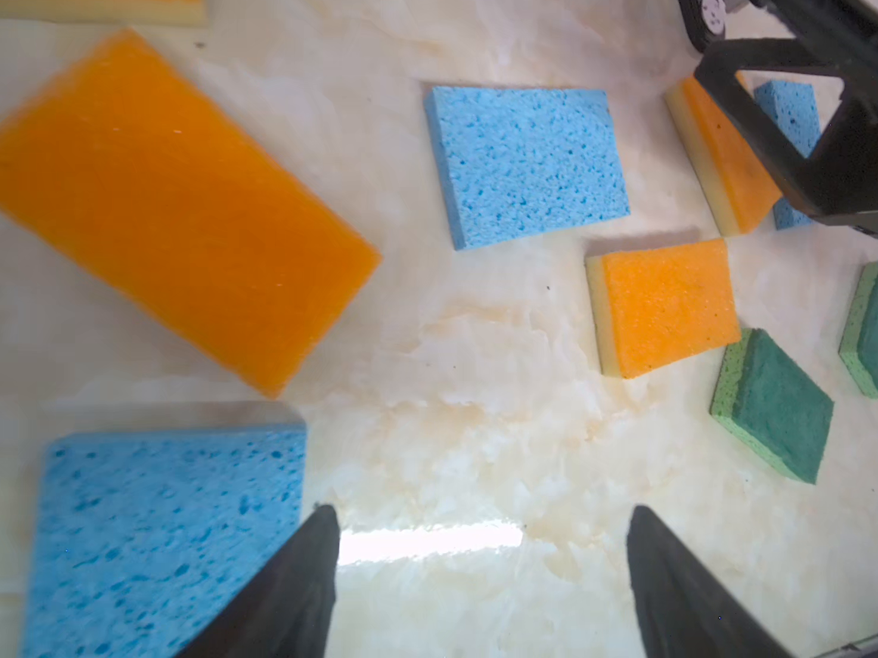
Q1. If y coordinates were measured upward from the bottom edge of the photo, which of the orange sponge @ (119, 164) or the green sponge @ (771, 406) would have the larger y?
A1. The orange sponge.

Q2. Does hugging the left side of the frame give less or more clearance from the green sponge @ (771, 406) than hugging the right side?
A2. More.

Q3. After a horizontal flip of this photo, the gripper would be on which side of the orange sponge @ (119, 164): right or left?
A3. Left.

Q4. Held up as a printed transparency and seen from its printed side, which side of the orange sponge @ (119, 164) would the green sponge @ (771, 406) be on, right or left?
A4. Right.

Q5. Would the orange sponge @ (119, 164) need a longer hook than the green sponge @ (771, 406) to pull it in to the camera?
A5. No.

